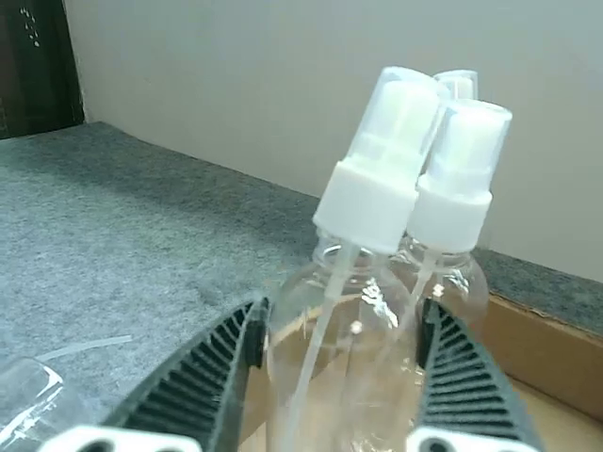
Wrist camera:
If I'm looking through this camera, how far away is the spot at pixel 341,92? 37 centimetres
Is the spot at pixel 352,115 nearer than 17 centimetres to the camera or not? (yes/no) no
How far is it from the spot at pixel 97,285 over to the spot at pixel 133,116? 34 centimetres
